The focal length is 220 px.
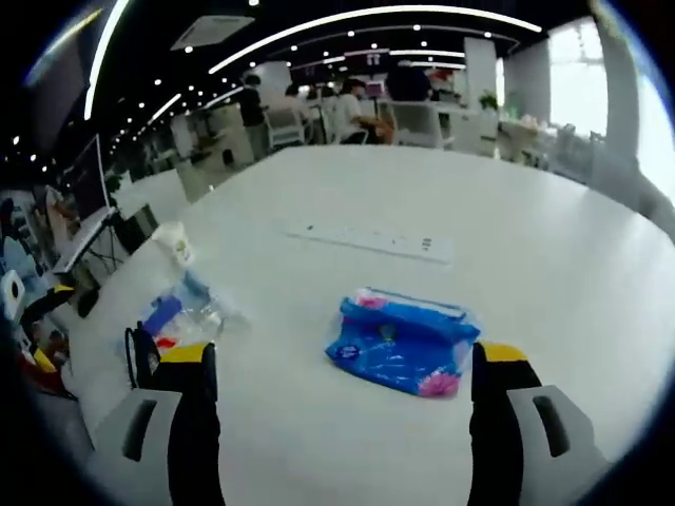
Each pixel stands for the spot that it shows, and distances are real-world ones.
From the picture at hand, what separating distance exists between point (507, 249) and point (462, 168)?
364 mm

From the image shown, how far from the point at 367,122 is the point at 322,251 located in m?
2.215

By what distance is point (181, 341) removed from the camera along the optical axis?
0.174 metres

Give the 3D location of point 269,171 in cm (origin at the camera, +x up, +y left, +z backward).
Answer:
(26.7, 24.7, -71.1)

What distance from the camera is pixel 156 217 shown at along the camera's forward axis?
1.403 m

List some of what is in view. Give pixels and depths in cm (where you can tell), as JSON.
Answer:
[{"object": "blue packet", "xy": [404, 346], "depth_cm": 18.4}, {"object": "white worktop", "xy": [548, 263]}]

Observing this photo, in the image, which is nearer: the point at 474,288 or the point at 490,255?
the point at 474,288

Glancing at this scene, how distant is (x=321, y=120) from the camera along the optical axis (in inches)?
119.47

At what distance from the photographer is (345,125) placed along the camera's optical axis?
6.955ft

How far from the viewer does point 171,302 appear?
264mm

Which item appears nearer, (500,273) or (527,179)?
(500,273)

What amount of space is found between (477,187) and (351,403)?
1.663 feet

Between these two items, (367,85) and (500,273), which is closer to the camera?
(500,273)

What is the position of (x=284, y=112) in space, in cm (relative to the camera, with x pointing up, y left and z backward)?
(171.8, 71.6, -237.2)

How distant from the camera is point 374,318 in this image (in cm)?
19.4

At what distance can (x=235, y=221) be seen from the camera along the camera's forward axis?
449 millimetres

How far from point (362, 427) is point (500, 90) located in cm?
564.0

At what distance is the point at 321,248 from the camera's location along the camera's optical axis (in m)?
0.338
